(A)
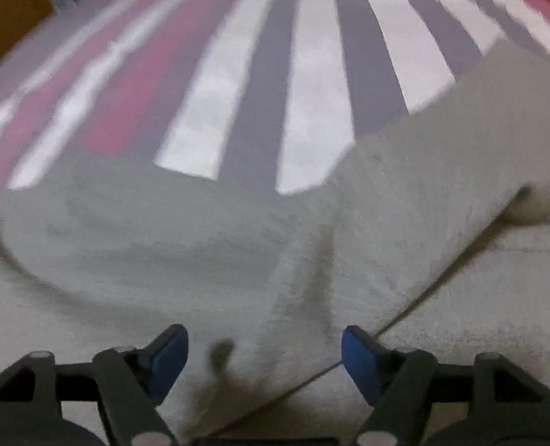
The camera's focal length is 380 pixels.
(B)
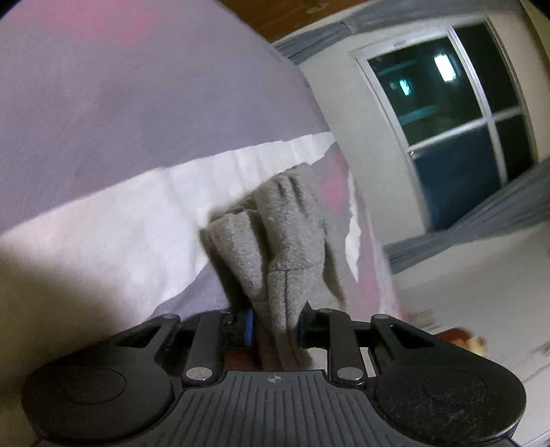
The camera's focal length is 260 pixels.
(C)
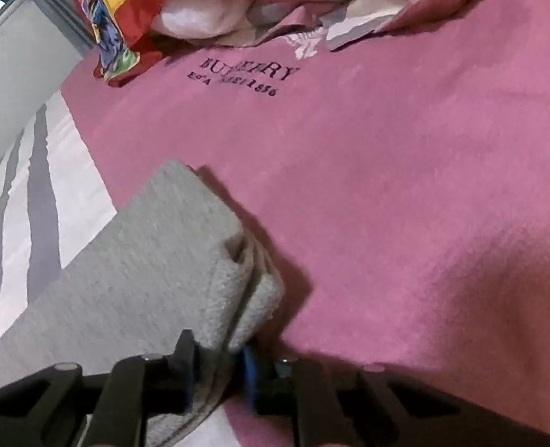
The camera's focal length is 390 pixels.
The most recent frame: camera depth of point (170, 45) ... 44.7 centimeters
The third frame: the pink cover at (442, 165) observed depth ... 15.5 centimeters
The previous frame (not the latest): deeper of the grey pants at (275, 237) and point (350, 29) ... point (350, 29)
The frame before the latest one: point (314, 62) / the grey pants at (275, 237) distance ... 172.0 centimeters
